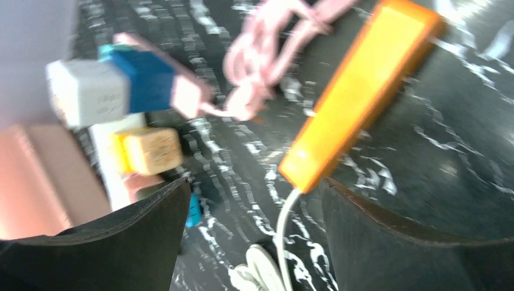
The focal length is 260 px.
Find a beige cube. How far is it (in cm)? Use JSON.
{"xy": [152, 145], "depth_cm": 35.3}
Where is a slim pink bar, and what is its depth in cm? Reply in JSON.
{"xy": [191, 92], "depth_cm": 32.5}
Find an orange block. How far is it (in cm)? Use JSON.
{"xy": [391, 46], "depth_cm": 16.0}
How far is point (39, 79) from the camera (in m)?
0.645
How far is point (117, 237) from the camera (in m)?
0.071
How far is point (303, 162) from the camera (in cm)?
22.1
